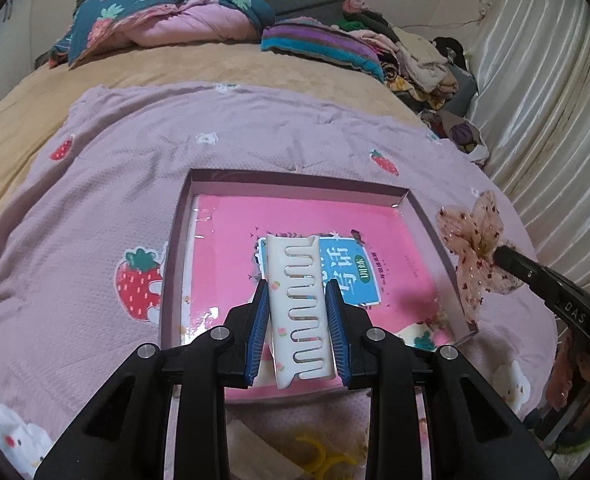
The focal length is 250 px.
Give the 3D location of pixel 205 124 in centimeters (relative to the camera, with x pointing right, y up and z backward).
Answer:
(-14.3, 18.3, -34.3)

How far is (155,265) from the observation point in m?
0.207

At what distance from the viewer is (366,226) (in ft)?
1.009

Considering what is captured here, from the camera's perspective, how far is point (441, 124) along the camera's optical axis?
4.127 ft

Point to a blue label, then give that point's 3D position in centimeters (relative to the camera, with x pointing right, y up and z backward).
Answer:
(349, 270), at (5.8, -3.2, -25.6)

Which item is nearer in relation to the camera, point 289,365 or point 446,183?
point 289,365

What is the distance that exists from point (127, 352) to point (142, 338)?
0.020m

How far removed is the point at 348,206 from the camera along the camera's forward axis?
320mm

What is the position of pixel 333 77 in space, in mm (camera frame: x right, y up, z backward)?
(143, 592, -745)

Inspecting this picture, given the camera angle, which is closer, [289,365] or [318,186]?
[289,365]

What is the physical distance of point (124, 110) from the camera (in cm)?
31.0

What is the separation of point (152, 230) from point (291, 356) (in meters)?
0.202

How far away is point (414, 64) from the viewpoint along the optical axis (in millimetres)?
1182

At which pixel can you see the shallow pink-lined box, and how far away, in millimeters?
[178, 230], 206 millimeters

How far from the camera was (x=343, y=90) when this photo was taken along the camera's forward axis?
66.6cm

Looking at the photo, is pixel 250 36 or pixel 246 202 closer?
pixel 246 202

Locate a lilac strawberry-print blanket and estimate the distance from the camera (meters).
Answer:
[118,166], 0.241 meters

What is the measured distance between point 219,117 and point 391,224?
12.81 inches

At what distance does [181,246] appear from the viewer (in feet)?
0.698

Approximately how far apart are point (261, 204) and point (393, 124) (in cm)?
50.0
